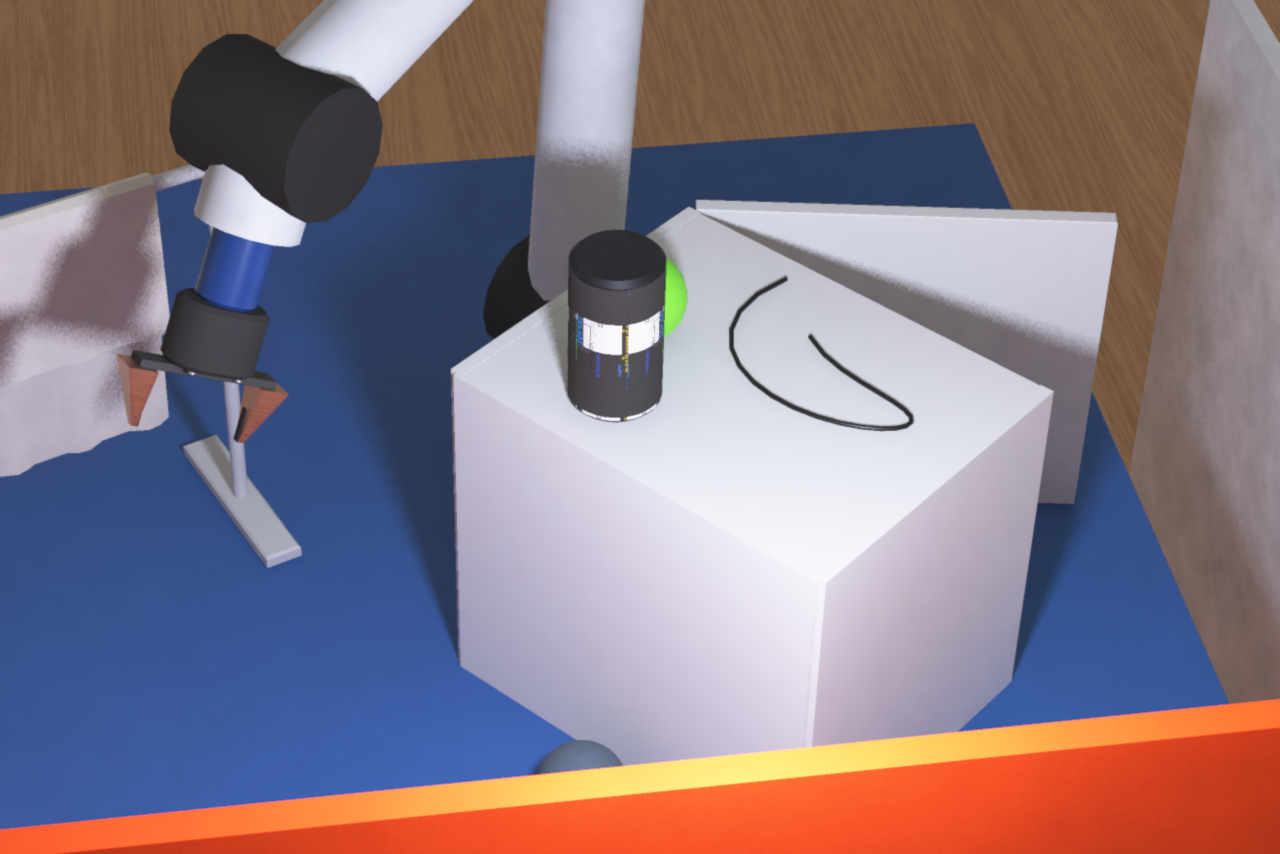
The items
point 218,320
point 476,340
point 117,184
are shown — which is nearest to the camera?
point 218,320

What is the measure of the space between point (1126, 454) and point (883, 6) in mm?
1110

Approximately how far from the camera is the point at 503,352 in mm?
2058

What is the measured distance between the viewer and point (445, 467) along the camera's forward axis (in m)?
2.399

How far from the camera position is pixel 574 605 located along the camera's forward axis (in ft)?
6.819

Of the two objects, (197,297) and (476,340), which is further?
(476,340)

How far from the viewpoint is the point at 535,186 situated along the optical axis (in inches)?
88.20

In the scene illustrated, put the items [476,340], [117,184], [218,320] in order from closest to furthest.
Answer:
[218,320] < [117,184] < [476,340]

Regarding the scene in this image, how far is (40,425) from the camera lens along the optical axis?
221.5 cm

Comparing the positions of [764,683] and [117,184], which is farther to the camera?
[117,184]

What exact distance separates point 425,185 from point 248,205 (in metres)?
0.821

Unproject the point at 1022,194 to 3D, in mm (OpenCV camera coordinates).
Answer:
(553, -336, 4192)

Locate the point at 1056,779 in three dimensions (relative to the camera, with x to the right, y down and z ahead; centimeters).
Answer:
(22.1, 18.7, 154.1)

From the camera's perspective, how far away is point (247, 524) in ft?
7.619

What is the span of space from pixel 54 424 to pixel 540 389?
42.7 cm

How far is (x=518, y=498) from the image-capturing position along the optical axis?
6.756 ft

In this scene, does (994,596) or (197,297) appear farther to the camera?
(994,596)

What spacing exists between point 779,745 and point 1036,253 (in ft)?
1.517

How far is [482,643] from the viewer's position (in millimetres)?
2185

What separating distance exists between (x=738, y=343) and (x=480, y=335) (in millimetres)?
509

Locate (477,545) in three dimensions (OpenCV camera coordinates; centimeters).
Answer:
(-11.9, 8.7, 212.4)

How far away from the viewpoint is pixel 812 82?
4.406m

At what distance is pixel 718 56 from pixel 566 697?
2.442 meters
